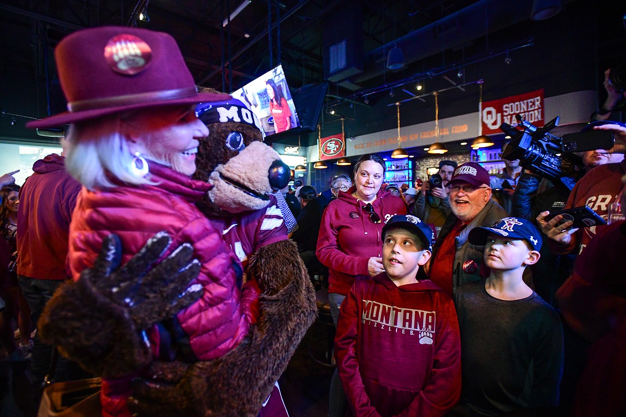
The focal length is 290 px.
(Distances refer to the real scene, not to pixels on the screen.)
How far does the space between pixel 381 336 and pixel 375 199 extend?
1.06 meters

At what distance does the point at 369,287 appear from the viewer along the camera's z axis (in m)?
1.50

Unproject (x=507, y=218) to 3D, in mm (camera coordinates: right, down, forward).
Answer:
(1009, 50, 1489)

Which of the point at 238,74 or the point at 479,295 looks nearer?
the point at 479,295

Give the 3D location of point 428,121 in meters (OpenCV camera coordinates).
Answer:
(3.42, -2.58, 8.50)

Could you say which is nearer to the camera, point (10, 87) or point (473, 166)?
point (473, 166)

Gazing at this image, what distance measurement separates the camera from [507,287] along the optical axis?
4.41 ft

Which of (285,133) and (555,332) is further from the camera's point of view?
(285,133)

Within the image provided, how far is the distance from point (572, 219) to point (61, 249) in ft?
9.96

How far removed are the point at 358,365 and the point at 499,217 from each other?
1.12 meters

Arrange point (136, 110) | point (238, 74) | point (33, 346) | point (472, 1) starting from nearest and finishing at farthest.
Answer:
1. point (136, 110)
2. point (33, 346)
3. point (472, 1)
4. point (238, 74)

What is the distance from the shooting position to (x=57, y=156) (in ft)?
6.52

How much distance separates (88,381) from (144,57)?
3.86 feet

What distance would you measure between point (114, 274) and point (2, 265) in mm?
3143

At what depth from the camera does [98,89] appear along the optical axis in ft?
2.06

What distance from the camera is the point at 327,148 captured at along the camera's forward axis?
11.5 meters

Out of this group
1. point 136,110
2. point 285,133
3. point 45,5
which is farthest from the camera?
point 45,5

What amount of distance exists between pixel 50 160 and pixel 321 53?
29.6ft

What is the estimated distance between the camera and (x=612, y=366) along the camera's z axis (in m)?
0.74

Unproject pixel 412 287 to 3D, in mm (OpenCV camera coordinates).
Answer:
(480, 380, 1388)

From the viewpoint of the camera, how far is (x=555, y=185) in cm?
234

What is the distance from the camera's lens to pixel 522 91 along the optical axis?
22.4 feet

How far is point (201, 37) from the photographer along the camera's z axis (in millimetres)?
7367
